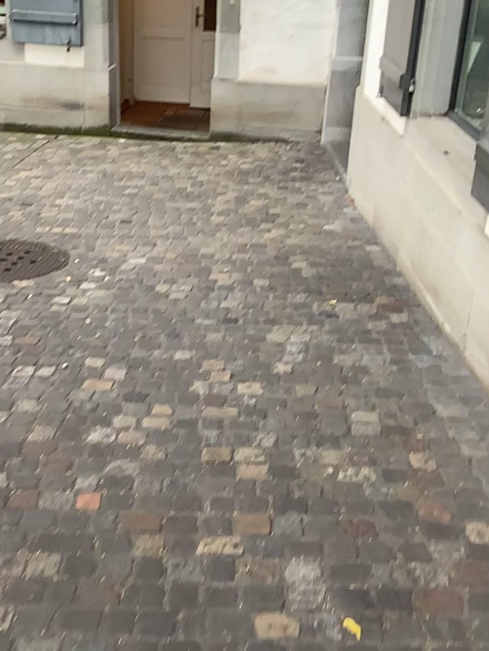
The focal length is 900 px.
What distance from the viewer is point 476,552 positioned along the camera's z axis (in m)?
2.50

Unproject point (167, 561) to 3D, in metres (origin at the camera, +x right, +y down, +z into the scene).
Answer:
(-0.21, 0.63, 2.45)

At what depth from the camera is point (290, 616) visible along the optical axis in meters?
2.25

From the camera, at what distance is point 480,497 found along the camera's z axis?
9.05 feet

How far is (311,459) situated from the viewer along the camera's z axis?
294 cm

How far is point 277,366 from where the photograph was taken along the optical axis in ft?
11.8

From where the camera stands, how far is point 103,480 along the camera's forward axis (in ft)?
9.20

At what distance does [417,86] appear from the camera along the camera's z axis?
4738 mm

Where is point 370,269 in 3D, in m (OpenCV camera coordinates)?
(0.65, -0.30, 4.75)

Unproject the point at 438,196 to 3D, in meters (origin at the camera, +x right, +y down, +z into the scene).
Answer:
(0.86, -0.57, 4.06)

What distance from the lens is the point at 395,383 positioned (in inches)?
137

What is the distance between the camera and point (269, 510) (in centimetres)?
267

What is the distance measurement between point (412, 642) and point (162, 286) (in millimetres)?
2532
